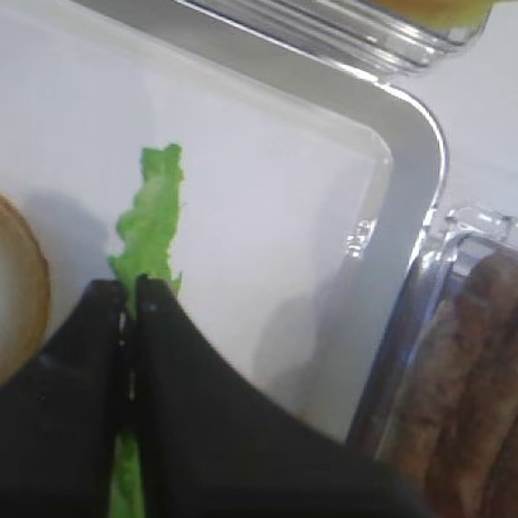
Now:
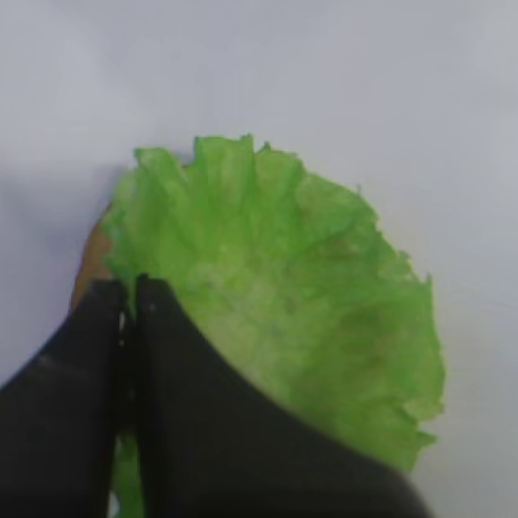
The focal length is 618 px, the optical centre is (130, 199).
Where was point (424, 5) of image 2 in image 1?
[87, 77]
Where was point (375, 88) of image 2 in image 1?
[53, 128]
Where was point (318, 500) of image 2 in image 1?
on the gripper
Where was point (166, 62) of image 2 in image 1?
out of view
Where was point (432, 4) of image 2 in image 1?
[91, 77]
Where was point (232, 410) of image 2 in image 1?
on the gripper
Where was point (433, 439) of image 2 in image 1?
hidden
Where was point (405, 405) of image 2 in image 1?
hidden
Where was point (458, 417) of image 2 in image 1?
hidden
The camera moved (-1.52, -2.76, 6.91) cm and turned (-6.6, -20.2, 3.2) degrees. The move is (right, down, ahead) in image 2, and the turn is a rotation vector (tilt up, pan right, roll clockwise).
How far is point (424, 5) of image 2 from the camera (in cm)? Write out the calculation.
Same point in image 1: (87, 77)
Lens distortion: small
With the camera's turn undone = (87, 77) rotated by (6.6, 20.2, -3.2) degrees = (303, -9)
Parallax in x = 303 - 424 = -121 px
Pixels from centre = 303 - 130 = 173 px
Depth = (focal length * move right - pixels from centre * move ahead) / parallax = (618 * (-1.52) - 173 * 6.91) / (-121) = (-939.36 - 1195.43) / (-121) = -2134.79 / (-121) = 17.6 cm
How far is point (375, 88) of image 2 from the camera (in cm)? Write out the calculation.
Same point in image 1: (53, 128)
Lens distortion: small
With the camera's turn undone = (53, 128) rotated by (6.6, 20.2, -3.2) degrees = (268, 50)
Parallax in x = 268 - 375 = -107 px
Pixels from centre = 268 - 130 = 138 px
Depth = (focal length * move right - pixels from centre * move ahead) / parallax = (618 * (-1.52) - 138 * 6.91) / (-107) = (-939.36 - 953.58) / (-107) = -1892.94 / (-107) = 17.7 cm
